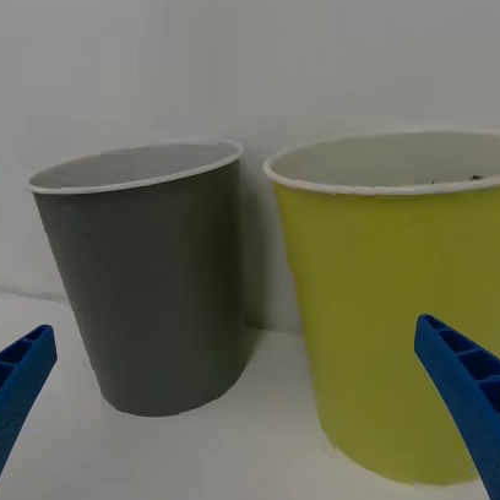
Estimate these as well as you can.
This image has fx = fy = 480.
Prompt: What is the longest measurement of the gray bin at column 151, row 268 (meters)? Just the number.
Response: 0.280

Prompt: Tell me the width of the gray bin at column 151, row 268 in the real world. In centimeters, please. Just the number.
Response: 16.0

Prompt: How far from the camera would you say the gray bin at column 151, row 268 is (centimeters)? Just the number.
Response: 39.6

